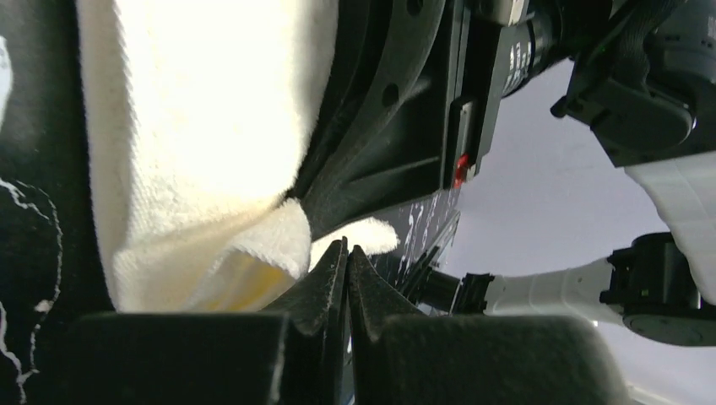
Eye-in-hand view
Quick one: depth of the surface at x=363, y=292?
It's roughly 0.095 meters from the lens.
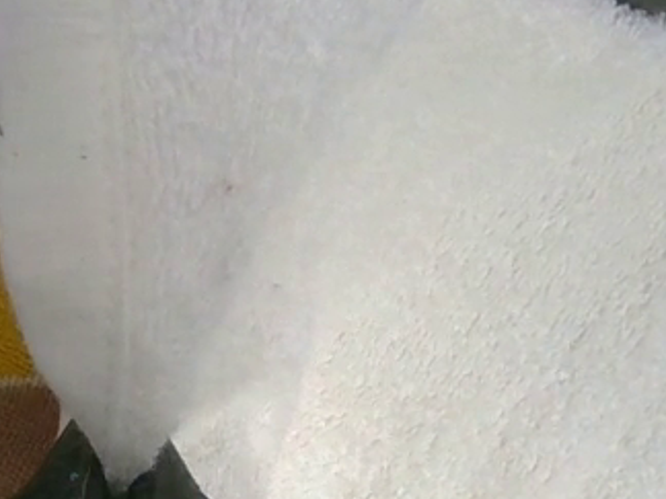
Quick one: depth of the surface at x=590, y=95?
It's roughly 0.196 meters from the lens.
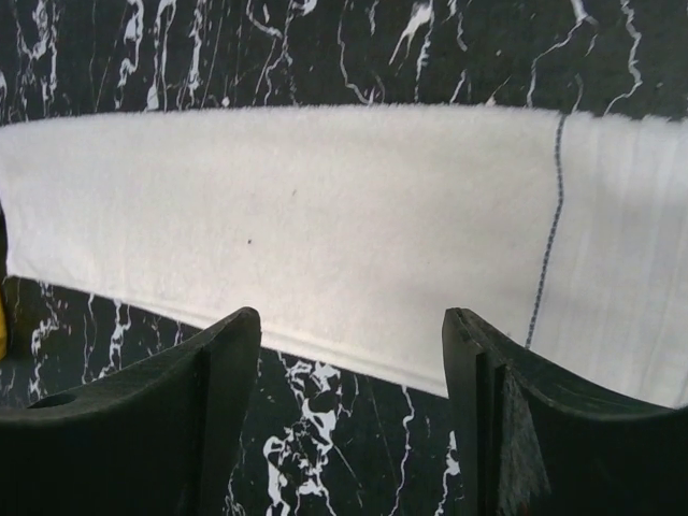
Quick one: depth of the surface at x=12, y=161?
It's roughly 0.468 meters from the lens.
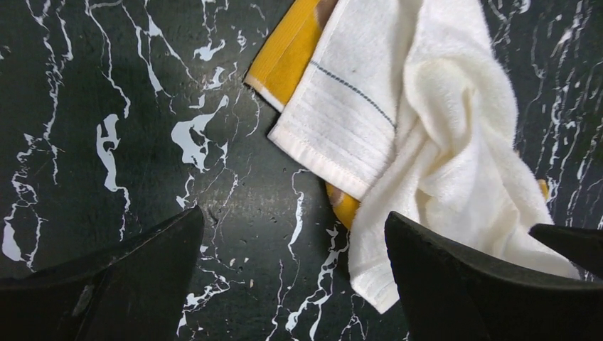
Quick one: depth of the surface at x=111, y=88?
It's roughly 0.193 meters from the lens.
